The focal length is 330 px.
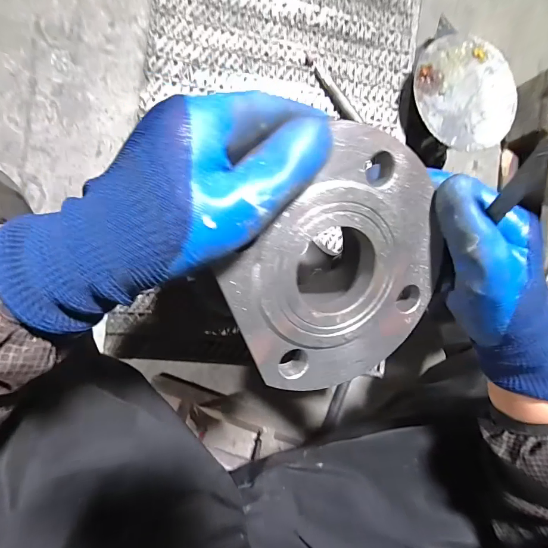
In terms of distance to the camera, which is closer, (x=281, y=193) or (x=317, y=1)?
(x=281, y=193)

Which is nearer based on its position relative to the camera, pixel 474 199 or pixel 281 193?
pixel 281 193

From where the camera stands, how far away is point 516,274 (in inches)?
7.50

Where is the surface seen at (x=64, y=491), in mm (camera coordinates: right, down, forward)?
(-156, 161, 248)

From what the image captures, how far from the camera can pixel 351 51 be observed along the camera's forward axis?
0.498m

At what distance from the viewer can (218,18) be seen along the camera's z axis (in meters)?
0.465

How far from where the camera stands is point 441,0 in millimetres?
724

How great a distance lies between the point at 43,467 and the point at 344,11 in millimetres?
644

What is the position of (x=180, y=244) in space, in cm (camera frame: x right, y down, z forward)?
(-3.7, -1.2, 13.4)

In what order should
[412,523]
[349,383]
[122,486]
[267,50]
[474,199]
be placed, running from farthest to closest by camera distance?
[349,383], [267,50], [412,523], [122,486], [474,199]

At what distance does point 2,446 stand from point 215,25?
53.0cm

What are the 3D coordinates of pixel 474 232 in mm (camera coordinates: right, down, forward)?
(114, -23, 189)

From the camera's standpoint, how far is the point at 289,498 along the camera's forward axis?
1.165 feet

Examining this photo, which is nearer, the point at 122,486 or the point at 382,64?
the point at 122,486

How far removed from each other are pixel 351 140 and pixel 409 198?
52 mm

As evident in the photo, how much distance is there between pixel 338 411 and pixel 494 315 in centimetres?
54.1

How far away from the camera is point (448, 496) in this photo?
0.998ft

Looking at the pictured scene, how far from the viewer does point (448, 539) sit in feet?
0.977

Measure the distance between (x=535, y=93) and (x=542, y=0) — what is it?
0.874 feet

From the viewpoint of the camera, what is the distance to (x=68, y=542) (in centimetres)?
24.6

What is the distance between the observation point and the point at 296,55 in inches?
19.01

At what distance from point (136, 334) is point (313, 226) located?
1.140ft

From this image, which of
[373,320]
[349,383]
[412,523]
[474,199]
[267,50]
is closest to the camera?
[474,199]
